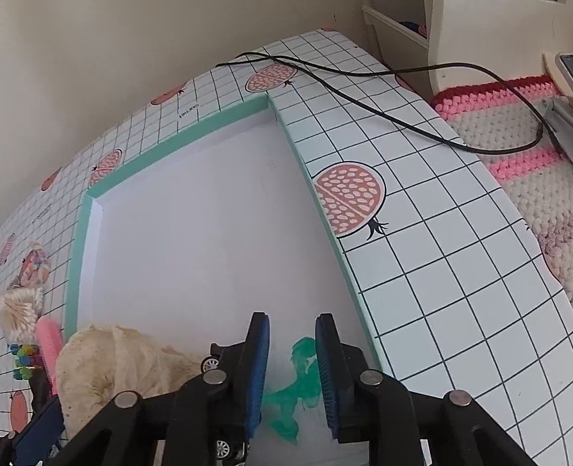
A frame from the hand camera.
How far does the camera sit from the car near x=231, y=447? 11.6 cm.
How far does the camera sit from the surface at x=392, y=254? 17.9 cm.
How far does the camera sit from the surface at x=155, y=47? 38.5 cm.
How far does the camera sit from the surface at x=152, y=307? 20.9 cm.
How far does the camera sit from the surface at x=355, y=26? 42.8 cm.
How far does the camera sit from the surface at x=285, y=193? 22.5 cm.
